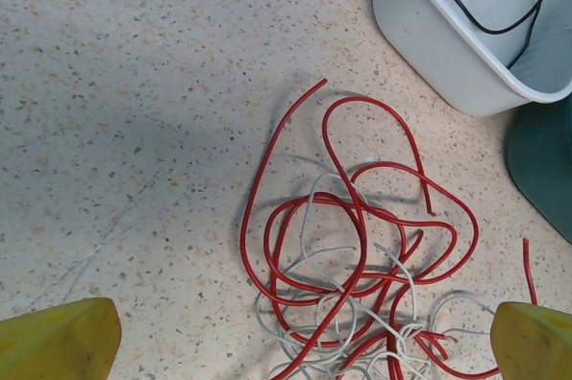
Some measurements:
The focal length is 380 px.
Query: Would the teal bin seen at column 556, row 151 have to shift to the right or to the left to be centred horizontally in the shot?
Result: left
Query: To move the white bin seen at column 460, row 59 onto the spot where the teal bin seen at column 556, row 151 is, which way and how far in camera left/right, up/down and forward/back?
Result: 7.3 cm right, 6.0 cm down, 1.1 cm forward
